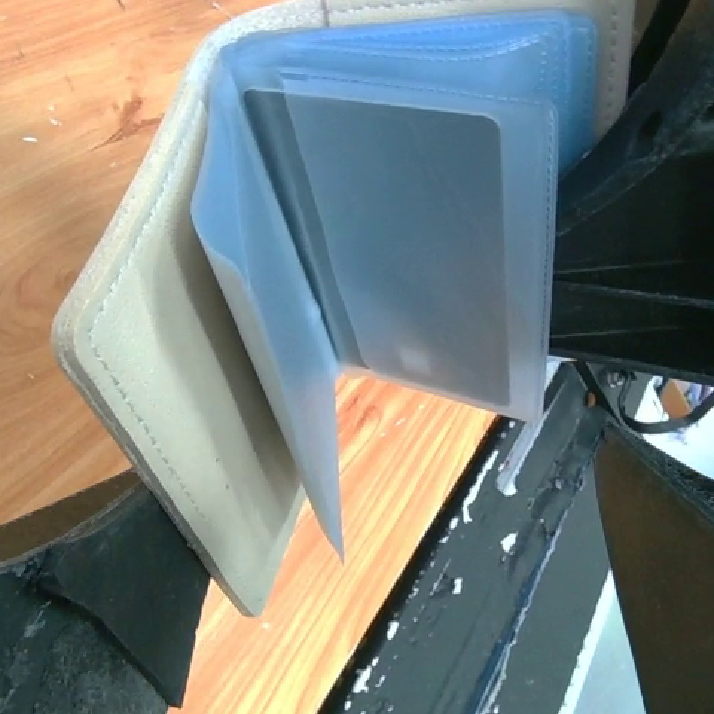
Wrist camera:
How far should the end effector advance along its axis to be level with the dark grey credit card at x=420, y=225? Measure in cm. I'd say 1.1 centimeters.
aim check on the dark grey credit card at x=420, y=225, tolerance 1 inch Nope
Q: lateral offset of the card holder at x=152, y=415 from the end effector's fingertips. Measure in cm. 3.7 centimeters to the left or so.
